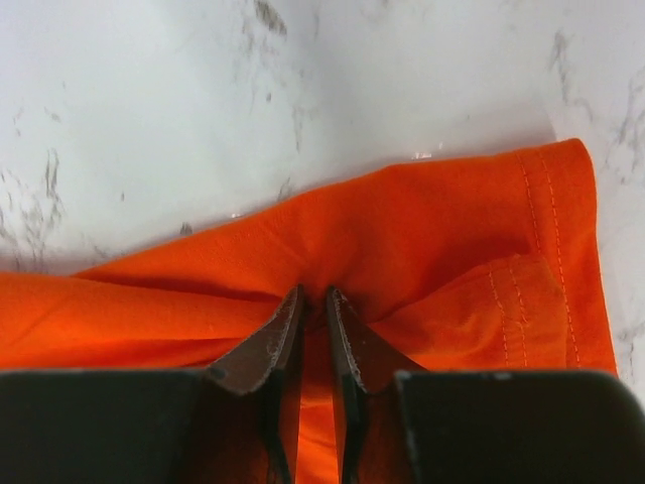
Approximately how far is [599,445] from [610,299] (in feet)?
0.46

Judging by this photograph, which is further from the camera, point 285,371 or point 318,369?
point 318,369

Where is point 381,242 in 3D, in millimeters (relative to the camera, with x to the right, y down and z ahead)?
(21, 0, 136)

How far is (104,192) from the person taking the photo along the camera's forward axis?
0.495ft

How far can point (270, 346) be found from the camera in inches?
3.59

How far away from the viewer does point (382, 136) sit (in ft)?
0.44

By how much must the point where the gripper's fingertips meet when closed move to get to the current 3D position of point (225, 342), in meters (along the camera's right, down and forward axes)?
(-0.035, 0.018, 0.003)

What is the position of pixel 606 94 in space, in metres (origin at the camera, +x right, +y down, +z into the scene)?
(0.090, -0.047, 0.123)

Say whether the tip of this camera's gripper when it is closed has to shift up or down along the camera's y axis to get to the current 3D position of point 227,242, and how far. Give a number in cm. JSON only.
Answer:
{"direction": "up", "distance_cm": 2.1}

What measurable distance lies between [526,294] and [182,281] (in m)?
0.12

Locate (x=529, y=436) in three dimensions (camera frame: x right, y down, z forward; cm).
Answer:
(1.7, 1.5, 3.1)

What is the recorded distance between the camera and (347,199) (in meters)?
0.14

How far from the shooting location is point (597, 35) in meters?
0.12

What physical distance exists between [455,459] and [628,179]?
14.0 centimetres

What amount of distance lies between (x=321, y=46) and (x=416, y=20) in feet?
0.10

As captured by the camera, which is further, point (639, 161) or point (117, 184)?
point (117, 184)

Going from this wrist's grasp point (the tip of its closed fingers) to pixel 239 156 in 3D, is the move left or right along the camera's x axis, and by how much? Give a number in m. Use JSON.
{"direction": "left", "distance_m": 0.027}

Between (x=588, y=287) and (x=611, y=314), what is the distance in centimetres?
2.2

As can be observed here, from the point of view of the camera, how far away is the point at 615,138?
0.413 ft

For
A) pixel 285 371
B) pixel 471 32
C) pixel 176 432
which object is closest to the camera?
pixel 176 432

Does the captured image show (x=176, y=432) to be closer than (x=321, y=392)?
Yes

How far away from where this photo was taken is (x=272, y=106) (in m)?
0.14

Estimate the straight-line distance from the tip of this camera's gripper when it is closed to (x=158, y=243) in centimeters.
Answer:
6.5

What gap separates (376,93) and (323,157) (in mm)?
28

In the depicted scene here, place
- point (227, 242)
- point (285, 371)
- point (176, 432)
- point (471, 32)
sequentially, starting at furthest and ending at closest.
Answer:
point (227, 242) → point (471, 32) → point (285, 371) → point (176, 432)

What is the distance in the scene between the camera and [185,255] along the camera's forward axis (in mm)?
146

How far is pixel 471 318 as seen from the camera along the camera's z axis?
0.13m
